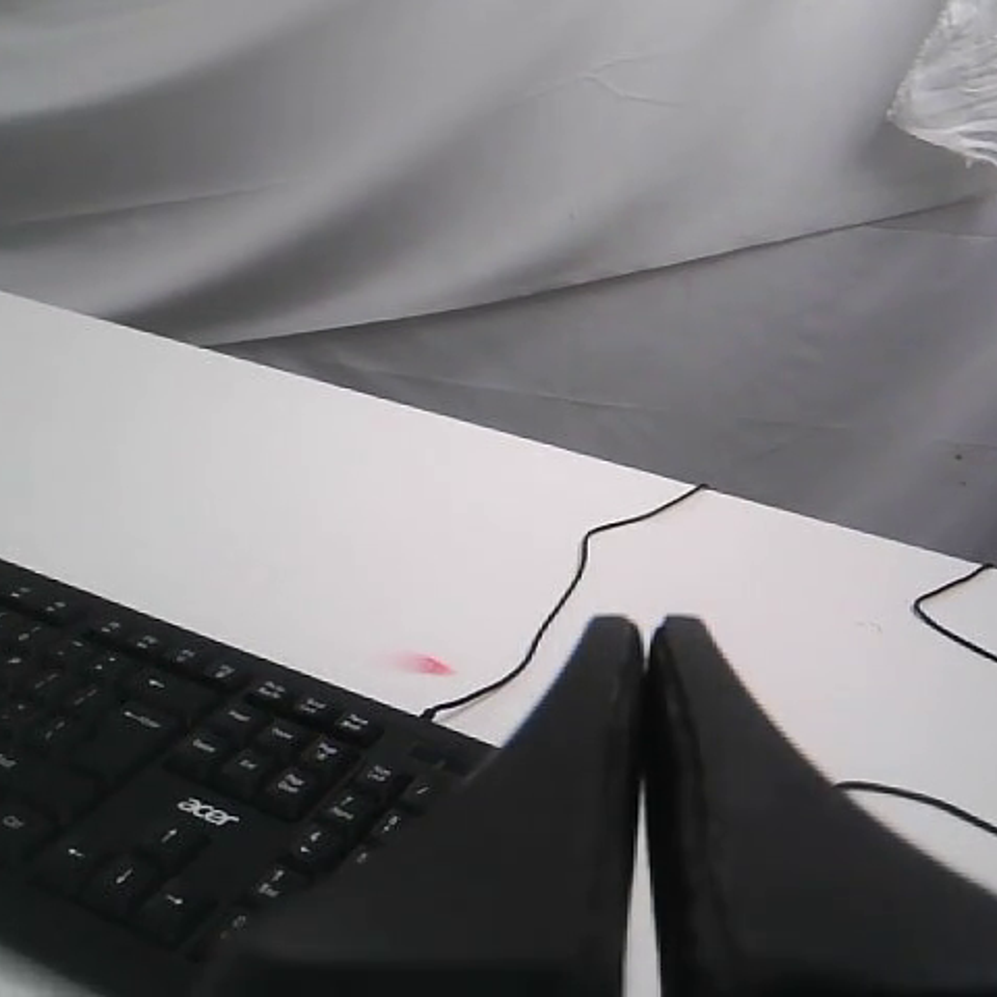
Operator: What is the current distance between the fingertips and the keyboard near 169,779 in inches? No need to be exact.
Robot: 12 inches
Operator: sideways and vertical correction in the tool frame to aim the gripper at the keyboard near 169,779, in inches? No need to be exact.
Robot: 6 inches left, 6 inches down
